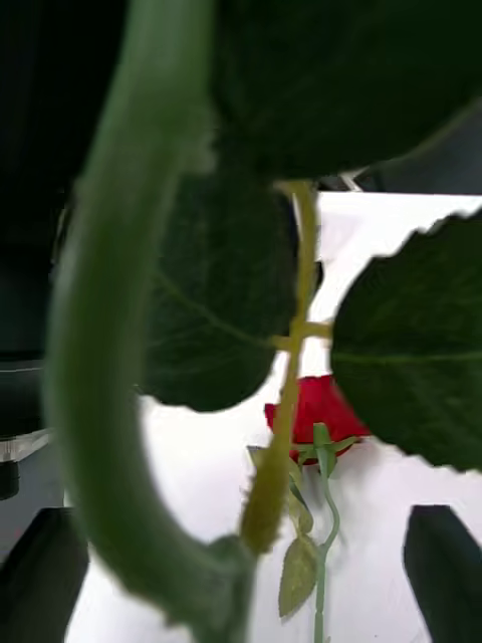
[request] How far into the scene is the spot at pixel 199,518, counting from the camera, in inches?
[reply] approx. 16.0in
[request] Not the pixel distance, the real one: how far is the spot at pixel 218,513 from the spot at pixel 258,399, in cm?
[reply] approx. 14.4cm
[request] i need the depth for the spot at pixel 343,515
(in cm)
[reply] approx. 32.7cm
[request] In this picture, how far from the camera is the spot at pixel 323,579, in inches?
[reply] approx. 11.8in
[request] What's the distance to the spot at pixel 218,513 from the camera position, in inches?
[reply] approx. 15.7in
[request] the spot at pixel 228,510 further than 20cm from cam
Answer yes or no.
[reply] yes
